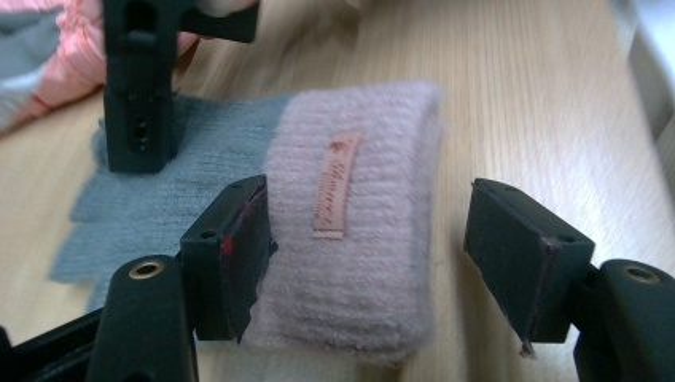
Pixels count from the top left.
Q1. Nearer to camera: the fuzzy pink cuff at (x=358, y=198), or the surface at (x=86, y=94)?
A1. It looks like the fuzzy pink cuff at (x=358, y=198) is nearer.

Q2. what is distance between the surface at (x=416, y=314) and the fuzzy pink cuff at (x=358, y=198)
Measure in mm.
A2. approx 34 millimetres

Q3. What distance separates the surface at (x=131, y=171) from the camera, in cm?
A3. Roughly 15 centimetres.

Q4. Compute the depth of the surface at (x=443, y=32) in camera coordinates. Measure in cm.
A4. I'd estimate 16 centimetres.

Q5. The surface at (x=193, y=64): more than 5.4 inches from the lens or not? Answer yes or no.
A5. Yes

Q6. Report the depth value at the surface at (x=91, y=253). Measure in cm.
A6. It's 14 centimetres away.

